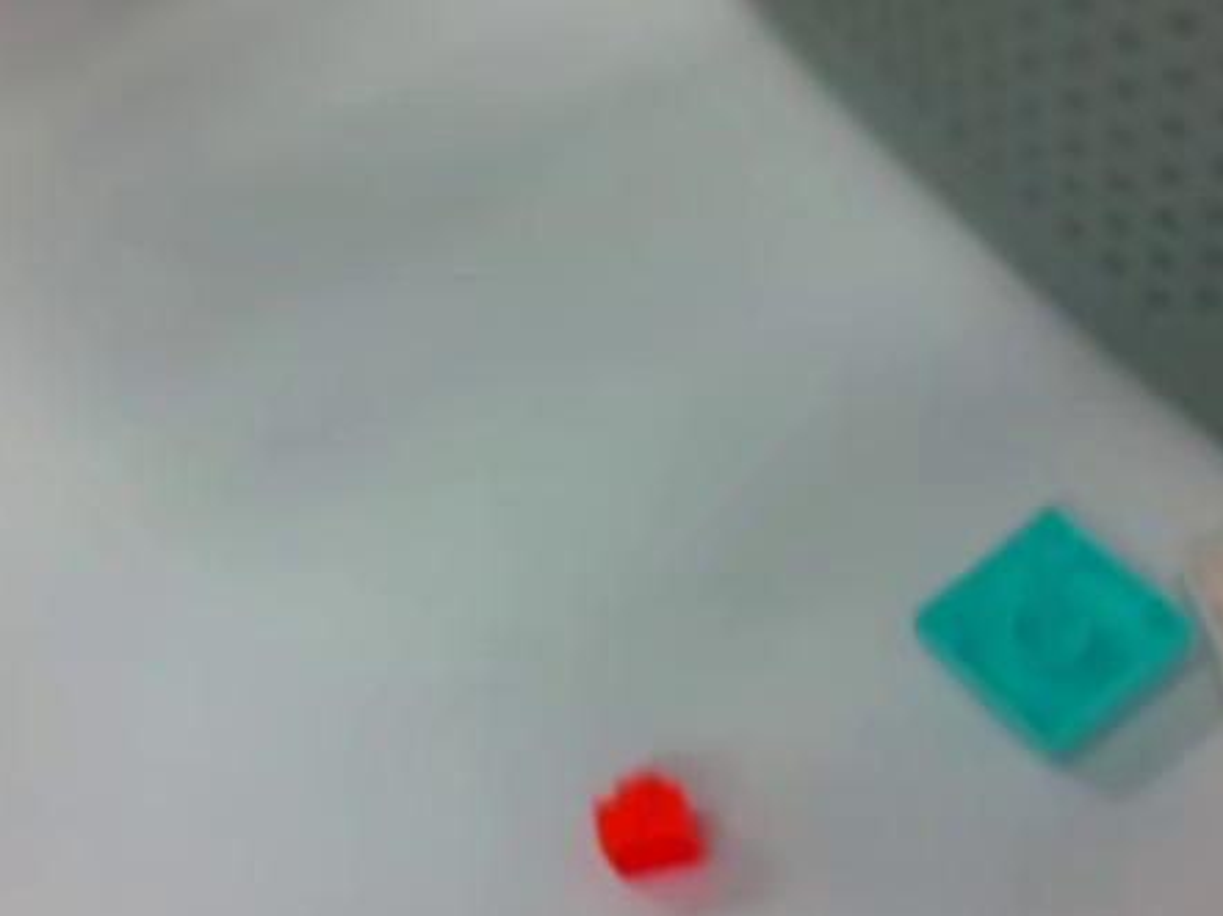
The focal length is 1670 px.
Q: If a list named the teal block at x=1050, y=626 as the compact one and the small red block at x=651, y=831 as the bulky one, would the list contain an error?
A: Yes.
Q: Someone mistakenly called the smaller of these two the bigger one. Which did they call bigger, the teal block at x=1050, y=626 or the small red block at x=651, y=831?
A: The small red block.
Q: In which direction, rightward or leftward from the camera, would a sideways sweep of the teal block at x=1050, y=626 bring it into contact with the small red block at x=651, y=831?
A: Leftward.
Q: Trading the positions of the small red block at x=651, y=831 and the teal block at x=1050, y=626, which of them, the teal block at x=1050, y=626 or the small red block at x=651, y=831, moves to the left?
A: The teal block.
